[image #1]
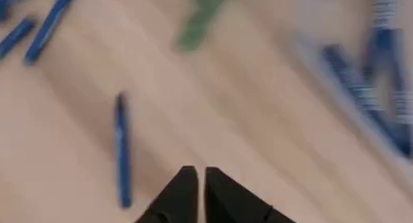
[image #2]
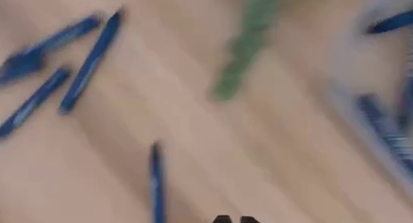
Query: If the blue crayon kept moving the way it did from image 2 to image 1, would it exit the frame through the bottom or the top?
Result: the top
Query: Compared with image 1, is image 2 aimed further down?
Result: no
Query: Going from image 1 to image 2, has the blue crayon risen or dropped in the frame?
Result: dropped
